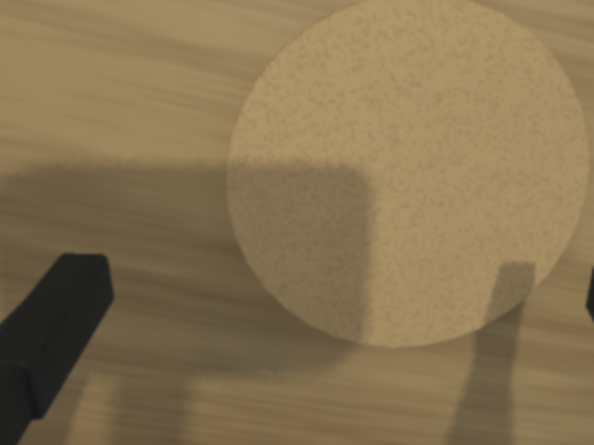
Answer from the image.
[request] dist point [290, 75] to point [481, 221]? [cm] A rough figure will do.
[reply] 6
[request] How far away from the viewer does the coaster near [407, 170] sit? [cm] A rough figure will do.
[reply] 16
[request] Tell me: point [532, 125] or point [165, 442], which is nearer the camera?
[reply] point [532, 125]
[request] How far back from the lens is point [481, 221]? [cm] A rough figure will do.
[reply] 16
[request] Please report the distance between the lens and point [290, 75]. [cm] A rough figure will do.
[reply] 15
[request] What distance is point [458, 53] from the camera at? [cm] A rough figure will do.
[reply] 15
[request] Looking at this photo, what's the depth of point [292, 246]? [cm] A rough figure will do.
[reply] 16
